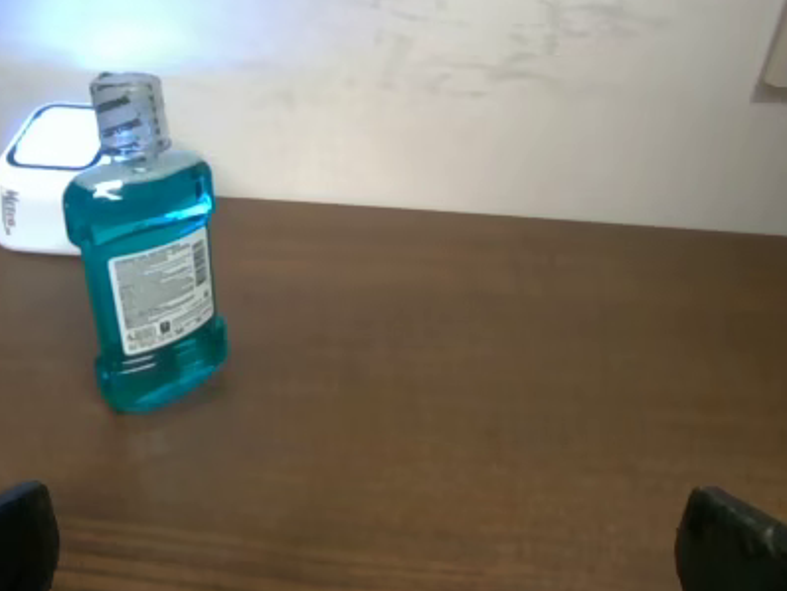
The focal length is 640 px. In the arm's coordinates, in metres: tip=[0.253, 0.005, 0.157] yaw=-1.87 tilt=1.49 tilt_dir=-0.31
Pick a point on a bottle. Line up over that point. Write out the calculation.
Bottle: at (139, 202)
Spot straight below the gripper: below the image
Error right in the image ≈ -0.106 m
Error up in the image ≈ 0.217 m
Image right, in the arm's axes = (cos(yaw), sin(yaw)) = (cos(-1.87), sin(-1.87)) = (-0.295, -0.956)
Image up, in the arm's axes = (-sin(yaw), cos(yaw)) = (0.956, -0.295)
Move = error right × image right + error up × image up = -0.106 × (-0.295, -0.956) + 0.217 × (0.956, -0.295) = (0.239, 0.037) m
New position = tip + move = (0.253, 0.005) + (0.239, 0.037) = (0.492, 0.042) m
Distance to move = √(0.239² + 0.037²) = 0.242 m
Lined up already (within 0.02 m)? 0.242 ≥ 0.02, so no
